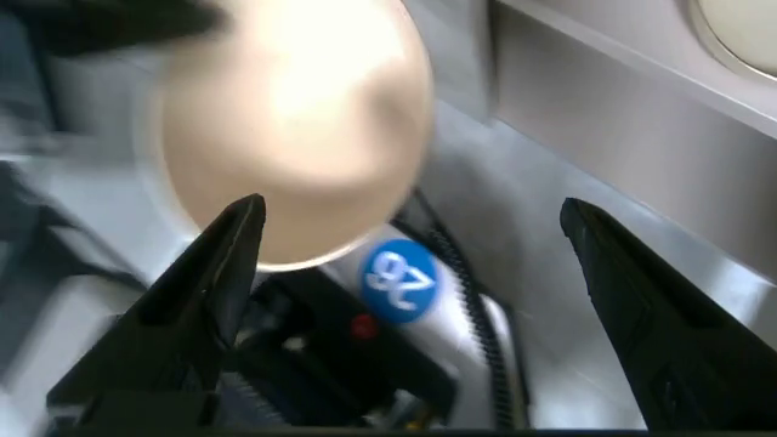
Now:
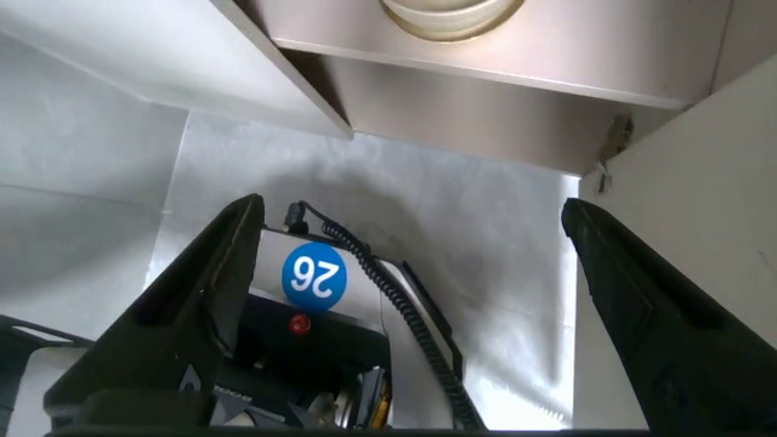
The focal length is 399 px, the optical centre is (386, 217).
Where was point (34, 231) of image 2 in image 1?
[120, 111]
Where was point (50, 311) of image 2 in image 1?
[115, 196]
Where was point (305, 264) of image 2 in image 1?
[392, 262]
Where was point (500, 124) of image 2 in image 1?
[692, 176]
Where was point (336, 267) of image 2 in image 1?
[429, 281]
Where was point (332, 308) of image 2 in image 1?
[406, 324]
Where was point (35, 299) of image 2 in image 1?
[104, 180]
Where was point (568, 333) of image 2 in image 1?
hidden
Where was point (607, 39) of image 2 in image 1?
out of view
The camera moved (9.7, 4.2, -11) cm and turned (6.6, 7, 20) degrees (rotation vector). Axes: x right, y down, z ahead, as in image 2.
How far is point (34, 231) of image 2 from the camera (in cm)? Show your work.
Same point in image 1: (120, 111)
Lens distortion: small
Corrected for the turn = (120, 111) rotated by (-6.6, -7, -20) degrees = (32, 264)
Shift in y = 264 - 231 = 33 px
Pixels from centre = 264 - 217 = 47 px
Depth = (focal length * move down - pixels from centre * move ahead) / shift = (399 * 4.2 - 47 * (-11)) / 33 = (1675.8 - (-517)) / 33 = 2192.8 / 33 = 66.4 cm
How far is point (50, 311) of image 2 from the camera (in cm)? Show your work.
Same point in image 1: (115, 196)
Lens distortion: small
Corrected for the turn = (115, 196) rotated by (-6.6, -7, -20) degrees = (52, 355)
Shift in y = 355 - 311 = 44 px
Pixels from centre = 355 - 217 = 138 px
Depth = (focal length * move down - pixels from centre * move ahead) / shift = (399 * 4.2 - 138 * (-11)) / 44 = (1675.8 - (-1518)) / 44 = 3193.8 / 44 = 72.6 cm
